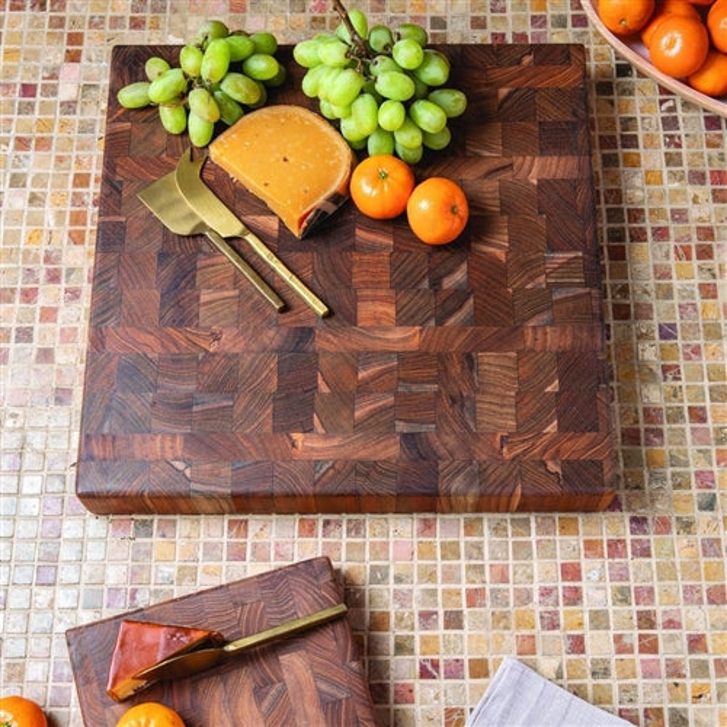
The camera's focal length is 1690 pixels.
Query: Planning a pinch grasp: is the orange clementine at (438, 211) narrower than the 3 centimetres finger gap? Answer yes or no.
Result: no
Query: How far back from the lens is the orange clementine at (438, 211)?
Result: 149 centimetres
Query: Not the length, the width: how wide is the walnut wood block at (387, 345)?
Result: 43 centimetres
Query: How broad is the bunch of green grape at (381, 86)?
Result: 16 centimetres
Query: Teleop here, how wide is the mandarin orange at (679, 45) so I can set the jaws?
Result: 5 centimetres
